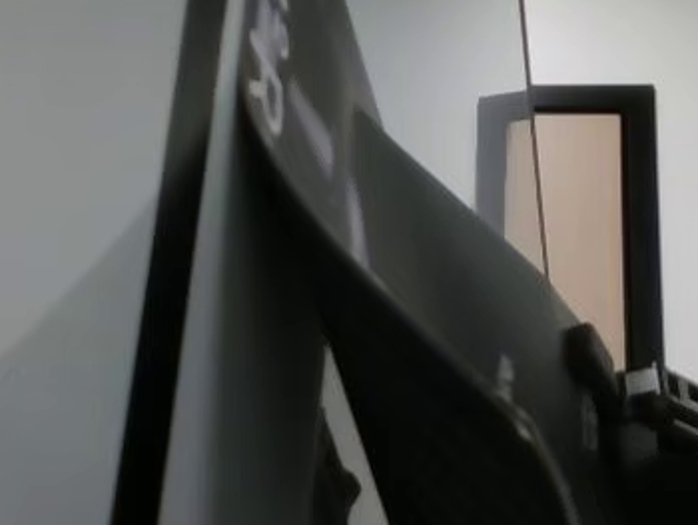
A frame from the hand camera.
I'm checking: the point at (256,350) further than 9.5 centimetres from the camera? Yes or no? Yes.
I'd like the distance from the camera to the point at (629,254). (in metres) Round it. 2.02 metres.
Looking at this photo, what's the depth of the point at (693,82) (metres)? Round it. 2.18 metres.
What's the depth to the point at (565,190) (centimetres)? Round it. 207 centimetres.
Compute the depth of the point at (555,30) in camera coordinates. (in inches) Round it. 89 inches.
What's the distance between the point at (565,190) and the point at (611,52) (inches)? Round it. 12 inches.
